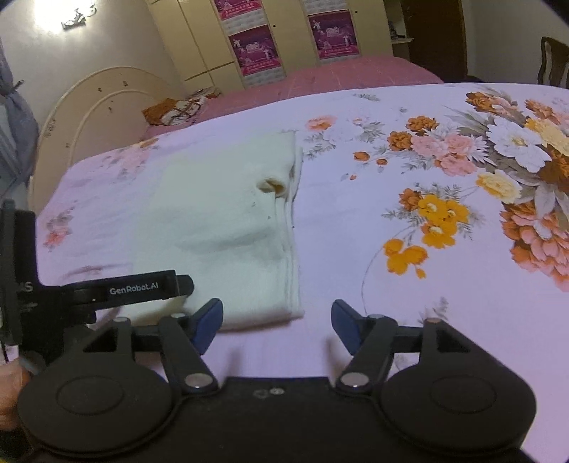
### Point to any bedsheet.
[445, 285]

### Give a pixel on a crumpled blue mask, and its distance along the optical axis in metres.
not found

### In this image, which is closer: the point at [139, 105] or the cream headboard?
the cream headboard

